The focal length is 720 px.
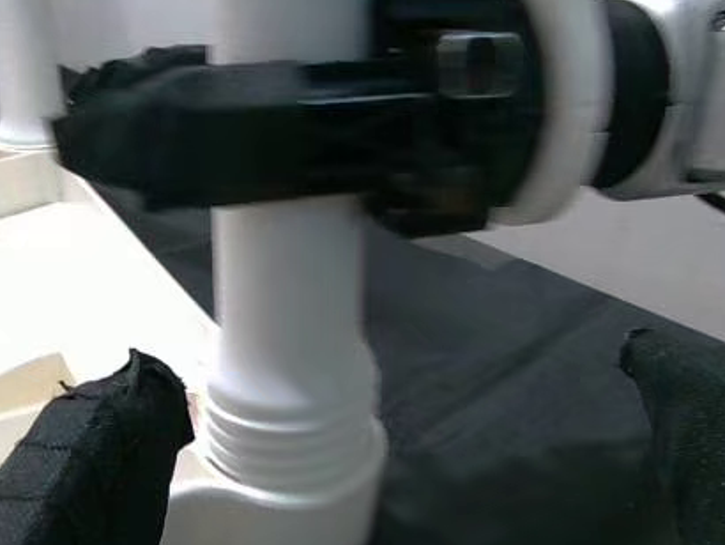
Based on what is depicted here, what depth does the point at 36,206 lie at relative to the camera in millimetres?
402

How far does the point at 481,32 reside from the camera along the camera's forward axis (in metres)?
0.14

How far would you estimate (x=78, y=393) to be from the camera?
0.279 feet

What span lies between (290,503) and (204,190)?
0.09 m

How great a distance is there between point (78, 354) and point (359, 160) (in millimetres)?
179

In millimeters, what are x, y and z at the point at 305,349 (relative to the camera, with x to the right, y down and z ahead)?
(-14, 19, 176)

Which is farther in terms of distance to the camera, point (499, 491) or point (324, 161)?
point (499, 491)

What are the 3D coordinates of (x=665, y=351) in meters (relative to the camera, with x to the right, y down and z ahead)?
(0.042, 0.011, 0.098)

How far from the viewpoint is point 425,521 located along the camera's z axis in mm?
227

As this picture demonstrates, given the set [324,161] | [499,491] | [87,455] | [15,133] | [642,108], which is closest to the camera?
[87,455]

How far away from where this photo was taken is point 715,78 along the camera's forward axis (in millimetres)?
190

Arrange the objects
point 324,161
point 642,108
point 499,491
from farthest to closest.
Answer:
1. point 499,491
2. point 642,108
3. point 324,161

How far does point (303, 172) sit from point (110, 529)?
8.2cm

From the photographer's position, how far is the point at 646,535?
24.6cm

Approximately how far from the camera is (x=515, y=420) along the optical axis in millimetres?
283

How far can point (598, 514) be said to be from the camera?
240mm

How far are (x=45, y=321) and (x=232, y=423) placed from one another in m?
0.15

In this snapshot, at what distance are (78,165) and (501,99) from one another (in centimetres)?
8.8

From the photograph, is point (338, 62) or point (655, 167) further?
point (655, 167)

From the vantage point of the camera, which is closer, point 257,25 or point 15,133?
point 257,25

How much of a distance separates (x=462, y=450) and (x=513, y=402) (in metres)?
0.04

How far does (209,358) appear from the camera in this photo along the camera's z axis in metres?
0.19

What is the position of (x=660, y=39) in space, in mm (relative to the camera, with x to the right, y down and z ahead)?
(75, -59, 185)
